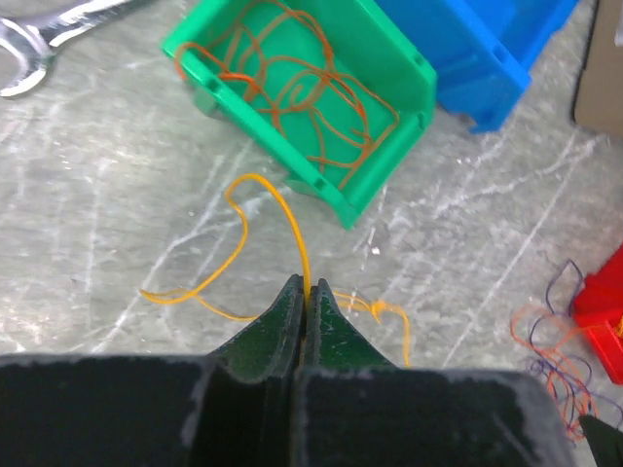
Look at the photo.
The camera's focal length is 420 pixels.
[INFO] camera range to the point at [329, 282]: 37.4 cm
[INFO] the wrench at [34, 44] vs the point at [570, 320] closest: the wrench at [34, 44]
[INFO] the green bin at [360, 199] depth (from camera): 32.7 cm
[INFO] the point at [457, 68] depth from viewpoint: 30.1 cm
[INFO] lens-to-point at [96, 197] distance: 30.9 cm
[INFO] 3D dist the wrench at [34, 44] to the green bin at [360, 199]: 24.5 cm
